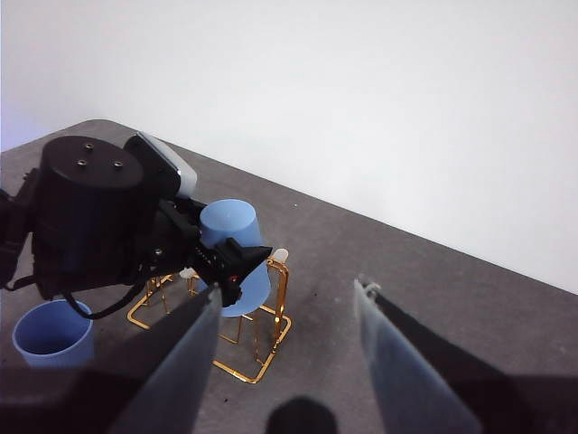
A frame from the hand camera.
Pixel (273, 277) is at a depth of 729 millimetres.
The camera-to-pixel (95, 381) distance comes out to 58 millimetres.
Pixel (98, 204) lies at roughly 262 millimetres from the camera.
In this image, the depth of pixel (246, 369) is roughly 579 millimetres.
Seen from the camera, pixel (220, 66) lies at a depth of 875 millimetres.
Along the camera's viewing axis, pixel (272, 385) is 565 millimetres out.
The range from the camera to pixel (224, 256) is 339 millimetres.
